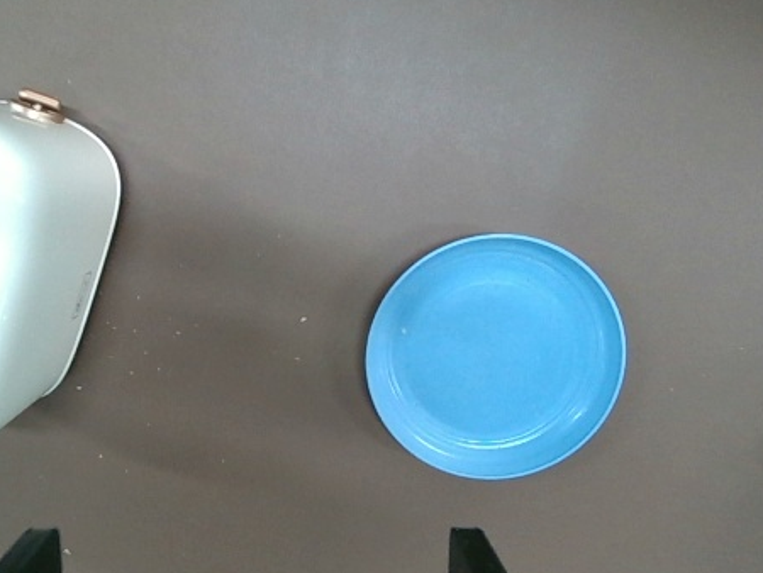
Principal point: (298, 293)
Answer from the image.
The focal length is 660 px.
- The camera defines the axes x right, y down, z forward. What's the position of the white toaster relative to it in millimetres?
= (-160, -14, 382)
